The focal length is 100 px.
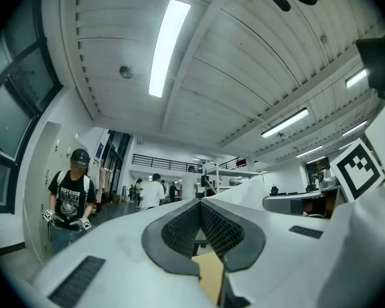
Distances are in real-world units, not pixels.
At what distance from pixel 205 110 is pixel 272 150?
3036 mm

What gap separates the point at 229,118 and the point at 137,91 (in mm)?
1982

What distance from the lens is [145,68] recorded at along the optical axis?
1.15 metres

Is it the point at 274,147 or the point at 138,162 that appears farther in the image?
the point at 138,162

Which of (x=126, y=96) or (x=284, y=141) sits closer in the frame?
(x=126, y=96)

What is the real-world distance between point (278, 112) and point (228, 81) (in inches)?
48.17

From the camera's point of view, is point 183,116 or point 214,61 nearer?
point 214,61

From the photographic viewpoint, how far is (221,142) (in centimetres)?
312.3

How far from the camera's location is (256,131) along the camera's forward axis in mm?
2450

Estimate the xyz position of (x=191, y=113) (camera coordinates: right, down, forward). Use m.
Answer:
(-0.019, -0.864, 2.091)

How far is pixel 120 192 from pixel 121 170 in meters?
1.32

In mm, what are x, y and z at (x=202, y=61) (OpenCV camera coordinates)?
(124, -1268, 1082)

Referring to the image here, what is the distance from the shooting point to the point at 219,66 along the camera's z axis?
3.635 feet

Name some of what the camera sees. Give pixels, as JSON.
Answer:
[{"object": "tissue", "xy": [254, 187]}]

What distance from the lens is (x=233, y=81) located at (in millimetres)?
1313

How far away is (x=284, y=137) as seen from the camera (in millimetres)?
2144

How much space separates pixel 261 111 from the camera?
1803mm
